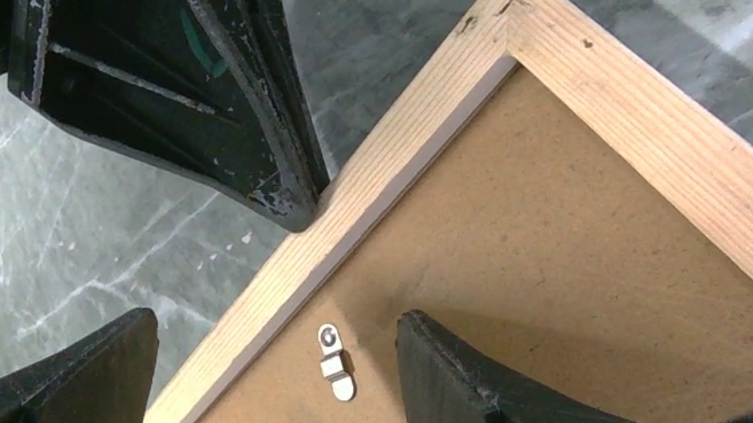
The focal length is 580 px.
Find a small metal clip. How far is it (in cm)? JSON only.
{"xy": [333, 370], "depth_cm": 17.2}
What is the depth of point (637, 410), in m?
0.12
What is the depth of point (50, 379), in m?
0.10
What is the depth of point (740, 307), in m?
0.11
